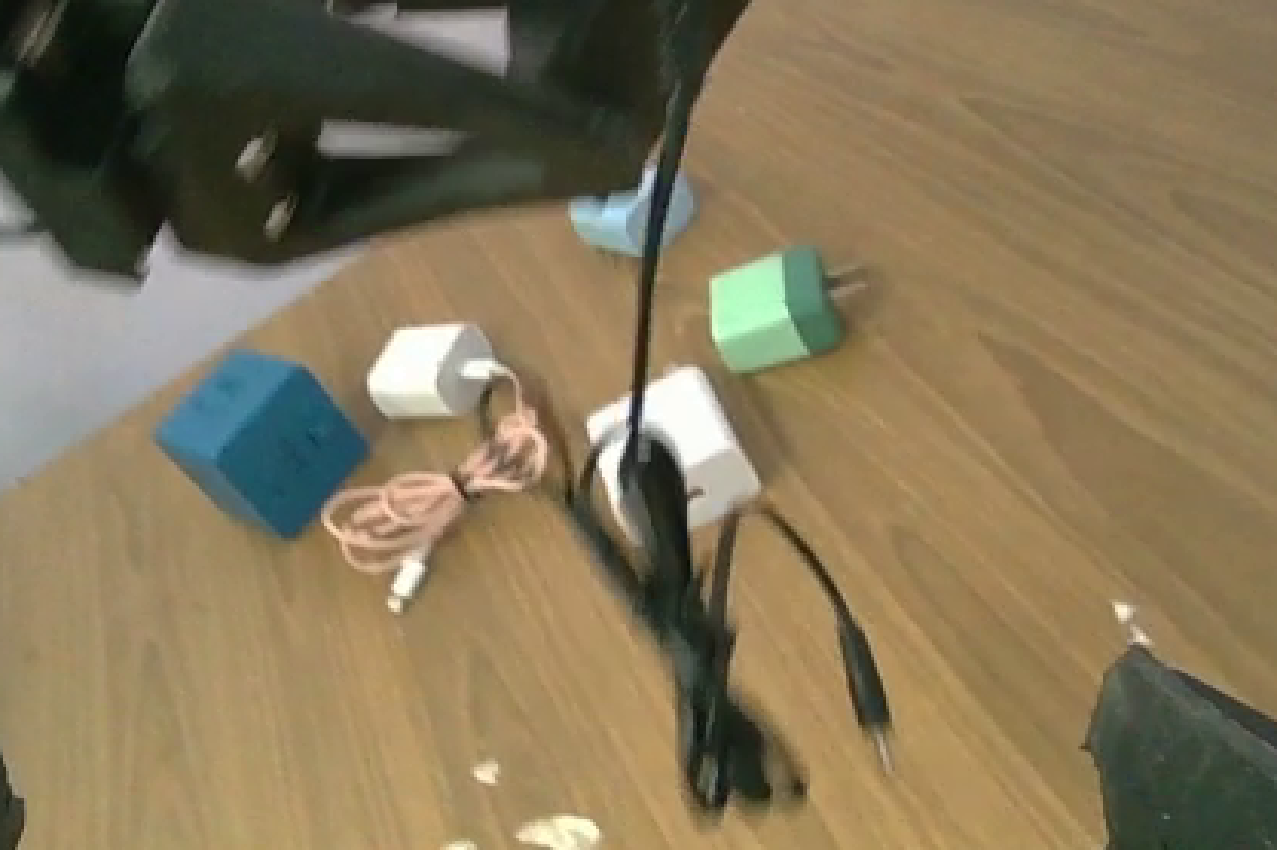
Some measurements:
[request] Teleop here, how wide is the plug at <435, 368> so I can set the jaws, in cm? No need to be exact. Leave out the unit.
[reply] 4
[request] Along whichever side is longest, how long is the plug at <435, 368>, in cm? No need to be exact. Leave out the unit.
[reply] 6
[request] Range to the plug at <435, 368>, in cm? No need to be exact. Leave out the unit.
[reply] 53
